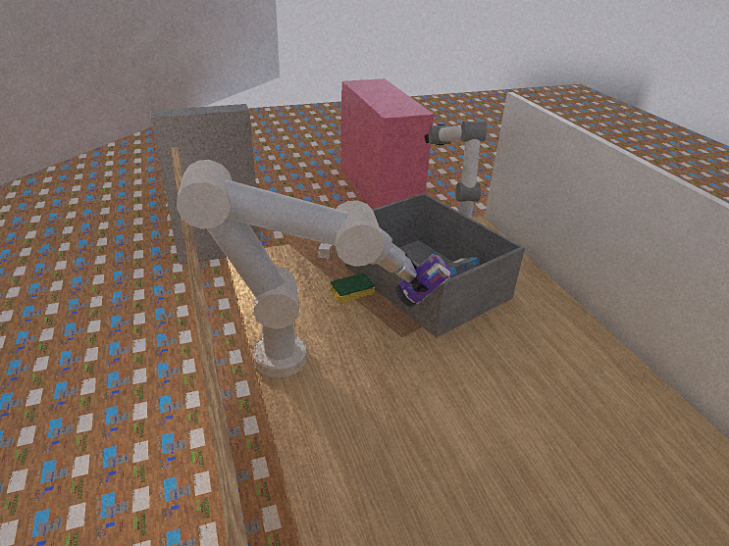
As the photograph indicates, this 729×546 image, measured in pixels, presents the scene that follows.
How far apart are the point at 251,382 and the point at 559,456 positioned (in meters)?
1.624

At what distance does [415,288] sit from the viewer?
1160mm

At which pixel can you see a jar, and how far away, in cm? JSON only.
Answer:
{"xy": [427, 277], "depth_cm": 119.3}

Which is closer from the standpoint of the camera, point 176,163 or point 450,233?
point 176,163

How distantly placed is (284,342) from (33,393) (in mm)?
1725

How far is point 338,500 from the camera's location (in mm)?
996

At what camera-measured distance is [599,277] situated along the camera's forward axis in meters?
1.457

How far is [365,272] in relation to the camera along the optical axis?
156.2cm

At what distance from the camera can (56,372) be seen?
2444mm

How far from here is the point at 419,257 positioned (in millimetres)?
1698

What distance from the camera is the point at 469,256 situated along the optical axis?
161.5cm

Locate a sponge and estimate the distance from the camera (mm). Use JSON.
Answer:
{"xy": [352, 287], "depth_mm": 1502}

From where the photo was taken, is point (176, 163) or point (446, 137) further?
point (446, 137)

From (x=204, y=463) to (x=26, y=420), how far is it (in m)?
0.806

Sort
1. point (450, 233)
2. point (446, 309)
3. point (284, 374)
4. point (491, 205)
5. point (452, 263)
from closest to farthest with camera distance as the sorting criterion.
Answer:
point (284, 374) → point (446, 309) → point (452, 263) → point (450, 233) → point (491, 205)

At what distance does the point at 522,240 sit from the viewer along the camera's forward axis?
176.9 centimetres

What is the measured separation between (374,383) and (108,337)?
191.1cm

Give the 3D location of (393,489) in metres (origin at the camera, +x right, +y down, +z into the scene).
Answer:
(0.056, 0.413, 1.020)

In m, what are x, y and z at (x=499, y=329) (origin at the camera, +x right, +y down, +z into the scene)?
(0.358, 0.150, 1.423)
